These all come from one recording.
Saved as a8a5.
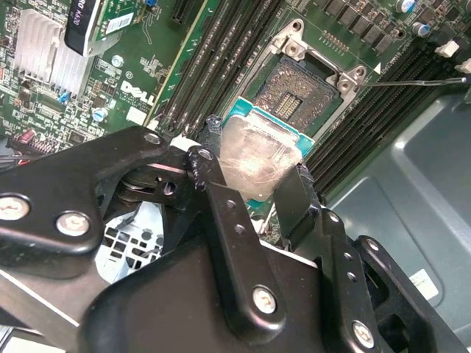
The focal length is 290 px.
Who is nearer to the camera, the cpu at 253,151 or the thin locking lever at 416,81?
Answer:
The cpu.
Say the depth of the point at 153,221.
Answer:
309 mm.
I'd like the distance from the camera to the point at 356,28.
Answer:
184 mm.
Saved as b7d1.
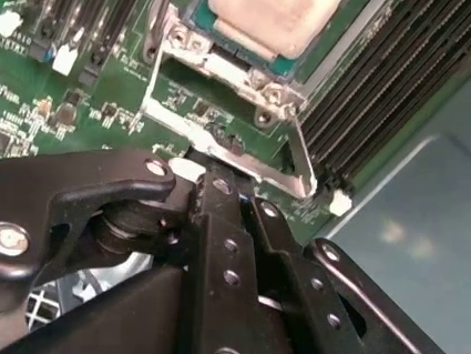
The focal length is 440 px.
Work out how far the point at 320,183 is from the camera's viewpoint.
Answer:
205 mm.
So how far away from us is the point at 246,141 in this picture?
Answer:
205 mm.
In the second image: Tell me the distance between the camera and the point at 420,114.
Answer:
204 mm.
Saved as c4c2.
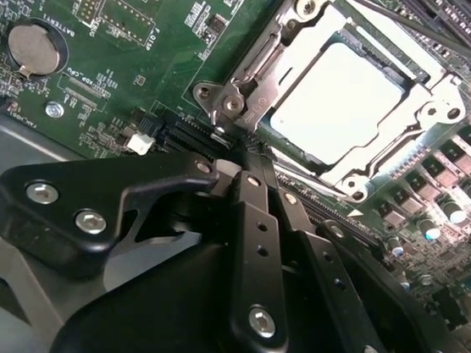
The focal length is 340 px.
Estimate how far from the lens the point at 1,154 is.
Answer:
142 mm.
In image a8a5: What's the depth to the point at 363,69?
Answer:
202 mm.
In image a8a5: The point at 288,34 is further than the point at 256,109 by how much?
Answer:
54 mm.
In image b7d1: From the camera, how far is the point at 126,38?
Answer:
175 mm.
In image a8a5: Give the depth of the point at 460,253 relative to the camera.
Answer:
158 mm.
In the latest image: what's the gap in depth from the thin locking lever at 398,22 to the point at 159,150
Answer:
22 mm.
